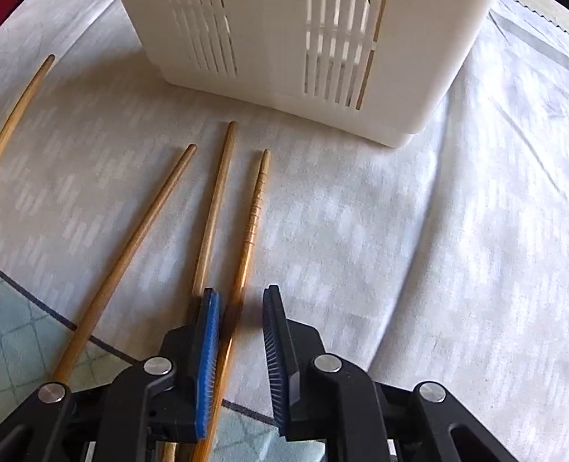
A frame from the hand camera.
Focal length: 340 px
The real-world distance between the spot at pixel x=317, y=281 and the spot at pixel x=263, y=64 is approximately 88mm.
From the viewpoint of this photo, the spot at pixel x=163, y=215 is 140mm away.
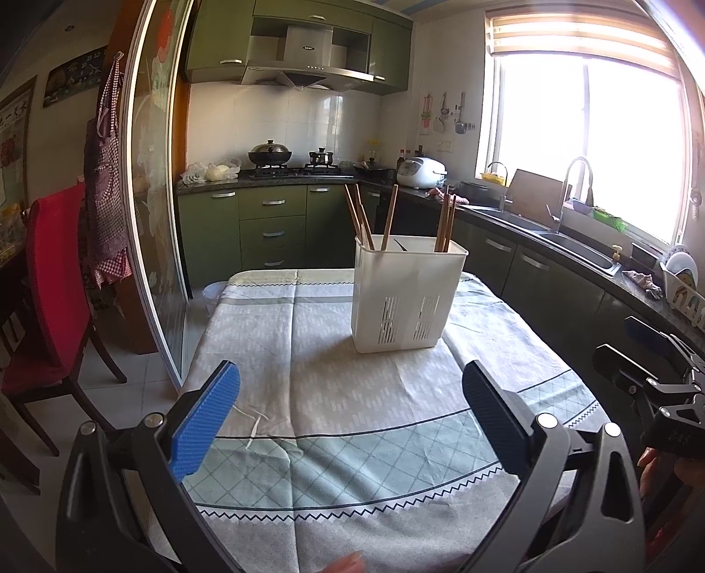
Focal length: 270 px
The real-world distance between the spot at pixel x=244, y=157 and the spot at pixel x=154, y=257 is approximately 1332mm.
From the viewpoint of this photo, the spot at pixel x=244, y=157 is 1869mm away.
